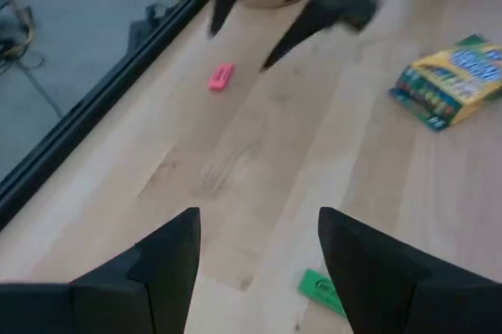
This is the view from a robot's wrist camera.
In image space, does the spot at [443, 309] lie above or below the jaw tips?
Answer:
below
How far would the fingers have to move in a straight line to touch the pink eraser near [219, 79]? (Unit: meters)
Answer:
about 0.303 m
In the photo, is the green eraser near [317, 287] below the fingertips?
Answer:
yes
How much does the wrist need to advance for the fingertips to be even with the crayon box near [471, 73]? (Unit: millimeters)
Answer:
about 227 mm
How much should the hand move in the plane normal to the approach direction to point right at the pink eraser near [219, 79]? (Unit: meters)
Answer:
0.029 m to the left / 0.033 m up
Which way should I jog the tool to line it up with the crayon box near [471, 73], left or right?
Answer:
right
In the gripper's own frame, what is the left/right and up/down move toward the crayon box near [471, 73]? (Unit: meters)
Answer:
0.235 m to the right / 0.044 m up
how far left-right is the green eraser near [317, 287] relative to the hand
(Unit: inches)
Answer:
2.1 in to the right
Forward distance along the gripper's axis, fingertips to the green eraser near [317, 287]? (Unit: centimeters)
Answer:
about 9.1 cm
